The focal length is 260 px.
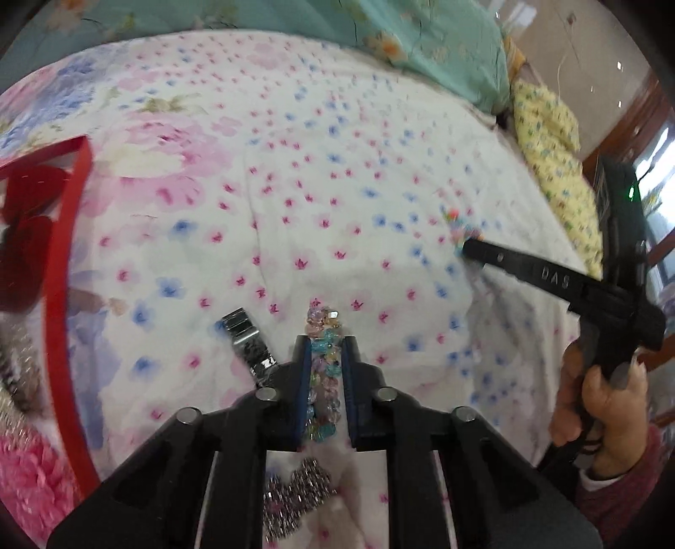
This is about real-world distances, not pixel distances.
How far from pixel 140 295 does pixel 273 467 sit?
0.422 ft

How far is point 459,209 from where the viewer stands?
242mm

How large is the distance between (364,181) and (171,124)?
0.198 m

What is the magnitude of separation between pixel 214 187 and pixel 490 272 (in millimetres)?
252

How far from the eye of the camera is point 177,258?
145 millimetres

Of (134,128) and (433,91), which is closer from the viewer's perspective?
(134,128)

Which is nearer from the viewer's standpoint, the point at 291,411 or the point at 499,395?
the point at 291,411

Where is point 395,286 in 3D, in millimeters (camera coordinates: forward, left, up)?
(176, -49, -7)

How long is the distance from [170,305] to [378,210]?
17.1cm

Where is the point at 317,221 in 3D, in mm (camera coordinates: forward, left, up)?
(189, 6, 41)

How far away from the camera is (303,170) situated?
0.212 metres

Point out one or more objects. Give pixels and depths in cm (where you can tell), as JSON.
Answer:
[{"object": "crystal bracelet", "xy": [322, 363]}, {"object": "bead bracelet", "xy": [457, 226]}, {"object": "sheet", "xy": [338, 189], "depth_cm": 21.0}]

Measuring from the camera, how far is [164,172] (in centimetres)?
16.3

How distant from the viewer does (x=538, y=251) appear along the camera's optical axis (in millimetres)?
274

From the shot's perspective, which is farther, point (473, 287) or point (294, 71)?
point (294, 71)

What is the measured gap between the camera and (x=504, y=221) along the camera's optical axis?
26.8cm

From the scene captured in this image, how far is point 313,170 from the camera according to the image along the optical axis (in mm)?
215

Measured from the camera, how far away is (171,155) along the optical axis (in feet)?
0.571
